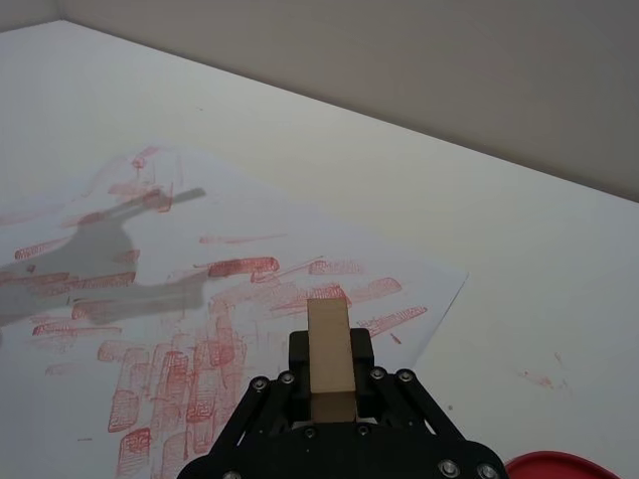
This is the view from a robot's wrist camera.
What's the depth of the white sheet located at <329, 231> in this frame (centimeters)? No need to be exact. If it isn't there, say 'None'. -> 26 centimeters.
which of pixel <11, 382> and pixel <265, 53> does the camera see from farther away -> Pixel <265, 53>.
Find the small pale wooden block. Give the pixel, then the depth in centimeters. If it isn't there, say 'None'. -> <329, 354>, 15 centimeters
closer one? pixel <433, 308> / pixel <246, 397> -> Pixel <246, 397>.
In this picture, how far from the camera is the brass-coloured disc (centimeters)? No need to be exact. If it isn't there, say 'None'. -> None
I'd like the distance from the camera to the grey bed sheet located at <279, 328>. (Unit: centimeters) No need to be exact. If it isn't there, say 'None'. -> None
